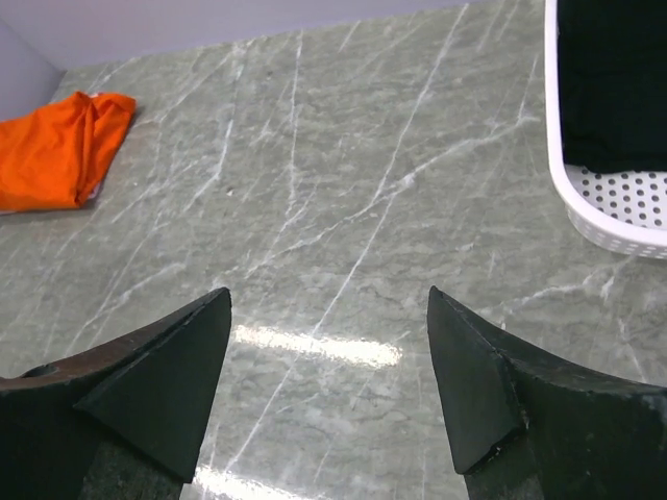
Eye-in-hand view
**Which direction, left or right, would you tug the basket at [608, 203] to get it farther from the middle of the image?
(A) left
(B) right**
B

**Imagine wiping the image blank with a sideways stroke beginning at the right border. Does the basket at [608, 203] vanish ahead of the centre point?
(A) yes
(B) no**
A

